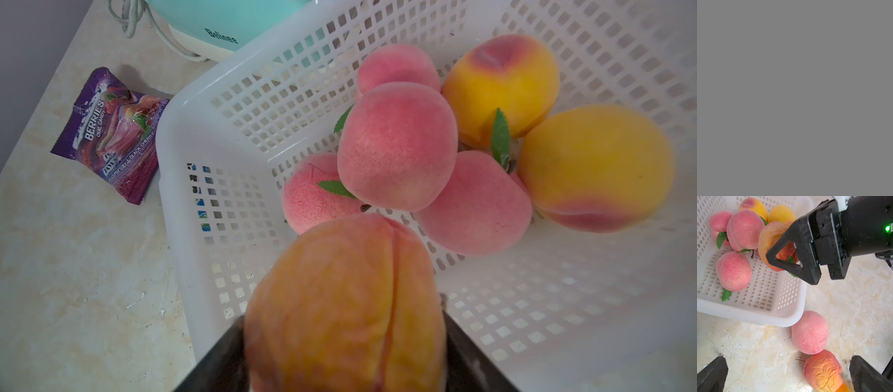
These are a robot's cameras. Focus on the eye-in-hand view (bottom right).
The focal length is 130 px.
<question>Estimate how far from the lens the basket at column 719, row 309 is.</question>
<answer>18.7 centimetres.</answer>
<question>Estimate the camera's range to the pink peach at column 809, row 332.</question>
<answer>25.7 centimetres.</answer>
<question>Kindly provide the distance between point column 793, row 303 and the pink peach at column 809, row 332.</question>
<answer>6.1 centimetres.</answer>
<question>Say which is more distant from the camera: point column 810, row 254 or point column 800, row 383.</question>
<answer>Point column 800, row 383.</answer>
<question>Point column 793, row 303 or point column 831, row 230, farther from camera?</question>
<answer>Point column 793, row 303.</answer>
